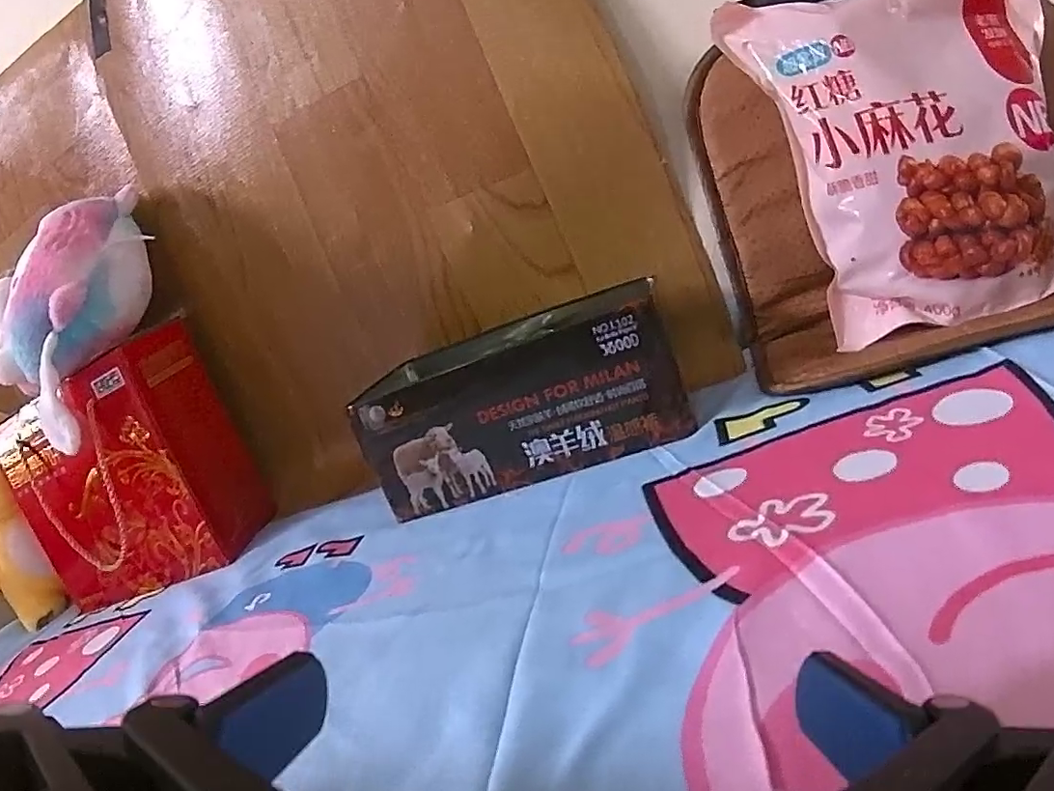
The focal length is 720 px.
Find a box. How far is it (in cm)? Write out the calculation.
Location: (524, 436)
Edges: (362, 454), (673, 354)
Apparent size = sqrt((673 - 362)^2 + (454 - 354)^2) = 327 px
Real size: about 20.1 cm
Distance from the camera = focal length * real size / apparent size = 720 * 20.1 / 327 = 44.3 cm
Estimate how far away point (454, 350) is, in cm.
53.5
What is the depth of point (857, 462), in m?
0.29
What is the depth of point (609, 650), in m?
0.24
